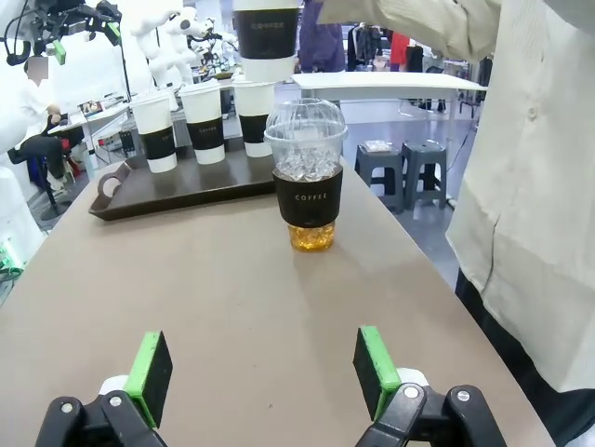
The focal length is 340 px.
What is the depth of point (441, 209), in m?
2.155
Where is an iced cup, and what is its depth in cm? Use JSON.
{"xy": [307, 129], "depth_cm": 33.3}
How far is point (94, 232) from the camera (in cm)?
50.1
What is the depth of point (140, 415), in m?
0.074
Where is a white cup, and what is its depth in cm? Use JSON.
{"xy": [255, 97], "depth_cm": 62.1}
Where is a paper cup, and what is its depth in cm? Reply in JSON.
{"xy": [201, 98], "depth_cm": 60.5}
